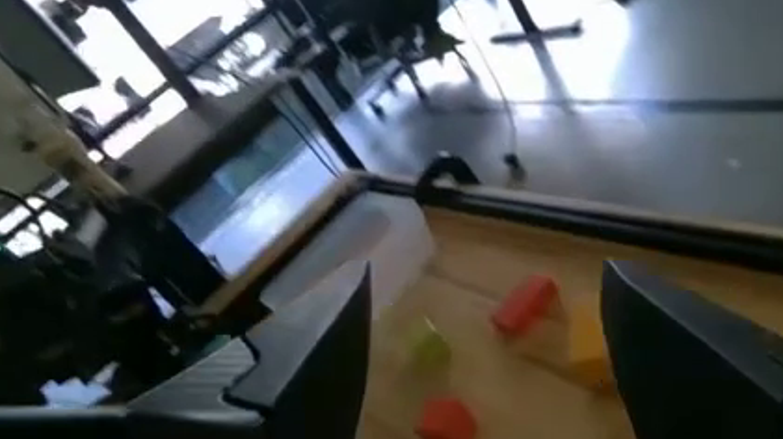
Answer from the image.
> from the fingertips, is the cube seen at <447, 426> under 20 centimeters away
No
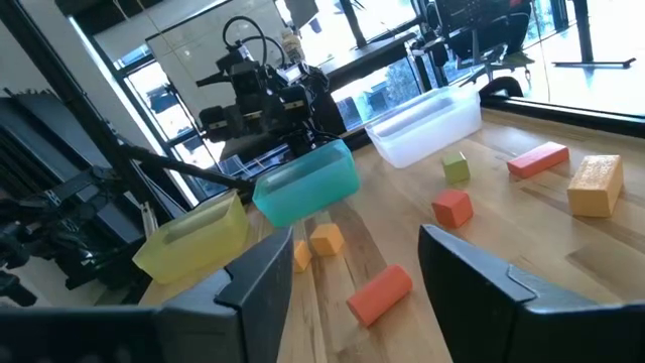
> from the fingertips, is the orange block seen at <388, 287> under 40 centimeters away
Yes
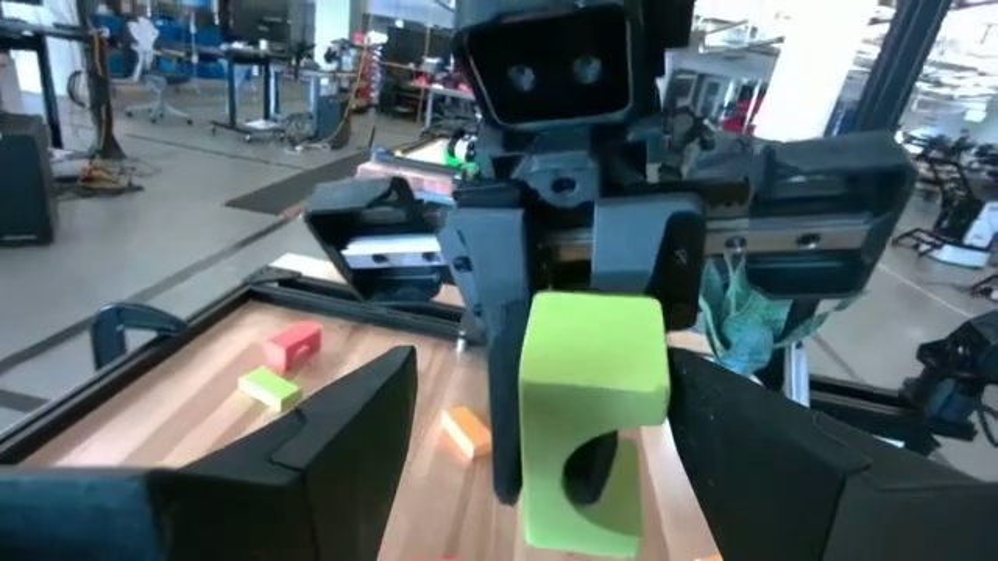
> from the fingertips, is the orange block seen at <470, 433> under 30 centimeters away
No
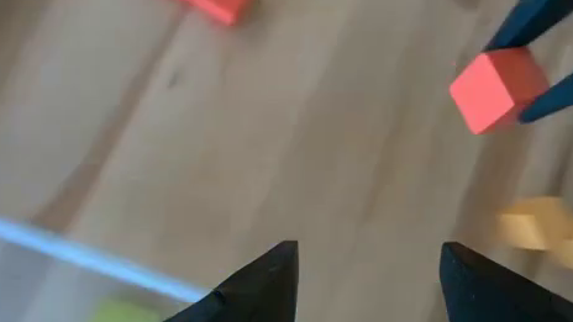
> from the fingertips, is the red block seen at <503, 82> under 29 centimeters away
Yes
